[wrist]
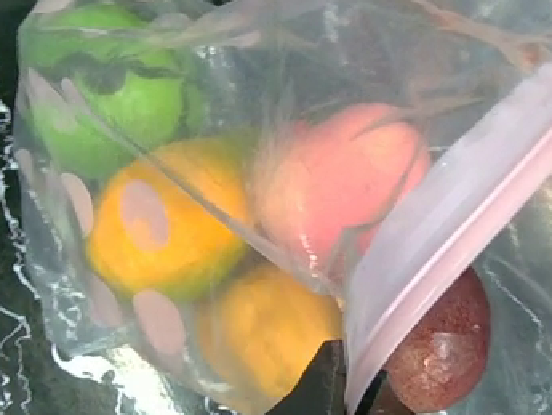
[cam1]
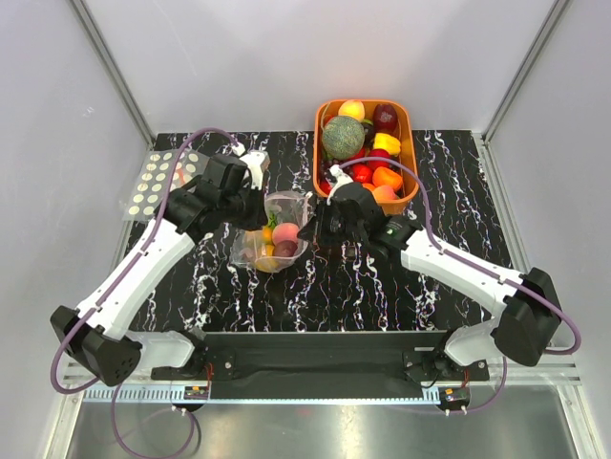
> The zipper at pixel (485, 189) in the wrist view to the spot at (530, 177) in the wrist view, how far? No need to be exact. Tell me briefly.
Approximately 1 cm.
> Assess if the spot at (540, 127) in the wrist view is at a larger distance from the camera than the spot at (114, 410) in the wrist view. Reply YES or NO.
NO
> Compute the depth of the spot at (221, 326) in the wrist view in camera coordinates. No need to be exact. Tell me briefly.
It's 27 cm away.
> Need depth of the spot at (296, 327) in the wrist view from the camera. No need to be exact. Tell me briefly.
It's roughly 25 cm from the lens.
